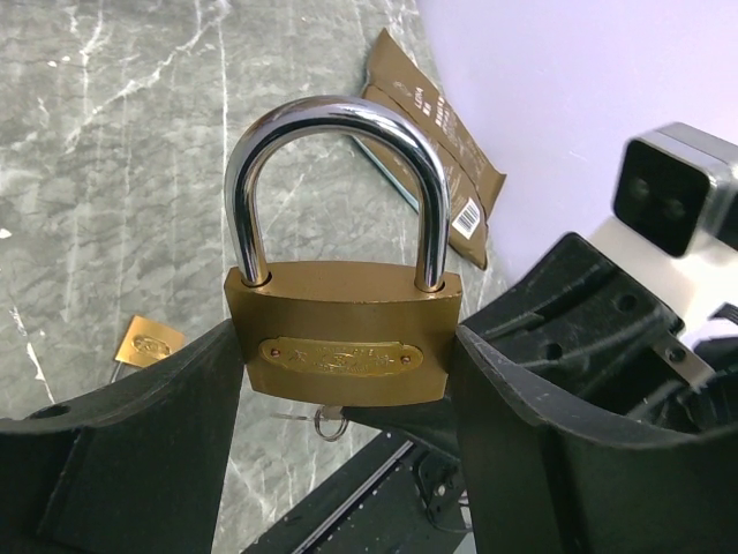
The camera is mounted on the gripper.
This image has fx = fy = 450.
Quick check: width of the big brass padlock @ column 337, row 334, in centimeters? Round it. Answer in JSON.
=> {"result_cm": 5}
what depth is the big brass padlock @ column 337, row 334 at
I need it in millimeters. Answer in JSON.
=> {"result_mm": 129}
